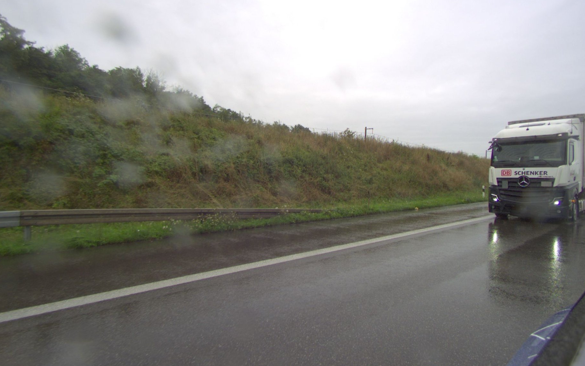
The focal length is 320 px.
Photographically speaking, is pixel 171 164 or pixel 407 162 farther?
pixel 407 162

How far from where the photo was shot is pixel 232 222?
9.49 meters

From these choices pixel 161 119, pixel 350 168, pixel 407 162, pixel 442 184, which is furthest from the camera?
pixel 407 162

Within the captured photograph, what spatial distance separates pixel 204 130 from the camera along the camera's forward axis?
55.6ft

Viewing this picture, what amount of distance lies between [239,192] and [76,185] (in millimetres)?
6163

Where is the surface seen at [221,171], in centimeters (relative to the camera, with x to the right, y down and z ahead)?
(-320, -51, 1428)

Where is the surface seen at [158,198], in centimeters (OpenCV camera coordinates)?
(-492, 54, 1156)

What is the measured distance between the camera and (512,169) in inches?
478

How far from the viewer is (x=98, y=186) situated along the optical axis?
10.5 metres

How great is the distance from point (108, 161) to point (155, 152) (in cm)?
262

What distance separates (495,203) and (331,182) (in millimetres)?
7793

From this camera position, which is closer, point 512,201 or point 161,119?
point 512,201

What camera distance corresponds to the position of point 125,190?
11.3 metres

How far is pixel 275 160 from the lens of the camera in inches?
681

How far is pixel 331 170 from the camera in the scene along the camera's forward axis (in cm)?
1955

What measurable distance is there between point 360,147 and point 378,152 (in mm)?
1569

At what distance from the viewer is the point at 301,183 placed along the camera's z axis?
1716 cm

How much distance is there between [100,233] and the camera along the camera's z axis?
23.8ft

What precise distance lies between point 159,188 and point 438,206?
14.7 m

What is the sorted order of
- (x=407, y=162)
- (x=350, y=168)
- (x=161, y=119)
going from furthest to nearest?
(x=407, y=162)
(x=350, y=168)
(x=161, y=119)

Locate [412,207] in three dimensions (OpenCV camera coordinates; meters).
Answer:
(6.06, 1.17, 16.24)

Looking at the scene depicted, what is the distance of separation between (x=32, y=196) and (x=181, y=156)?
547cm

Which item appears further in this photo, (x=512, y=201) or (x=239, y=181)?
(x=239, y=181)
